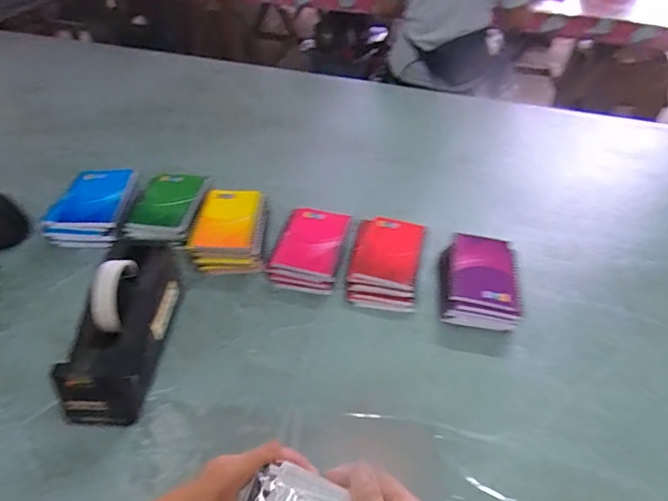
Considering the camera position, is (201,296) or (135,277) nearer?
(135,277)

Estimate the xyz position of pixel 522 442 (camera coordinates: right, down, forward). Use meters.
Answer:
(0.210, 0.214, 0.500)

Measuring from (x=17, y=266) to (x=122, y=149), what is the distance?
0.389 metres

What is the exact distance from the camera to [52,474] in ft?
1.520

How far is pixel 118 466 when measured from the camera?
0.470 m

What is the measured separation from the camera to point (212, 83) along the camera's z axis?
1136mm

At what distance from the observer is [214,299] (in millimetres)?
623

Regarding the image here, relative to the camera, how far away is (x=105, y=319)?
50.9 centimetres

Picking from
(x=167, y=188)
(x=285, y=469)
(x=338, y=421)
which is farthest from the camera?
(x=167, y=188)

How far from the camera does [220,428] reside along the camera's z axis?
1.650 feet

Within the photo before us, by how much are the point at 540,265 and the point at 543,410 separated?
0.257m

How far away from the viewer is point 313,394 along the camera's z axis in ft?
1.731

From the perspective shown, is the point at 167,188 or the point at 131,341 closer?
the point at 131,341

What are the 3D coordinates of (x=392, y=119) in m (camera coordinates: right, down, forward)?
(0.127, -0.284, 0.973)

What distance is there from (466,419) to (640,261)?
0.455m

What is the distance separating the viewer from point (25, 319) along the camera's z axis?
60.8cm

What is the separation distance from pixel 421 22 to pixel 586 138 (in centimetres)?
92.4

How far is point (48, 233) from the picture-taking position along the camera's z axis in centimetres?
68.7

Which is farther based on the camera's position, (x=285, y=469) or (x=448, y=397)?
(x=448, y=397)

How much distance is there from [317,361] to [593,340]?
0.380m

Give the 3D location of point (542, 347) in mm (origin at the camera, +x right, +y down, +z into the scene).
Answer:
(277, 129, 597)

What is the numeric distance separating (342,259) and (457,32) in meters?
1.372

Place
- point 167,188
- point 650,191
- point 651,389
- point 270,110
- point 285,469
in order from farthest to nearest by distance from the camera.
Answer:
point 270,110, point 650,191, point 167,188, point 651,389, point 285,469
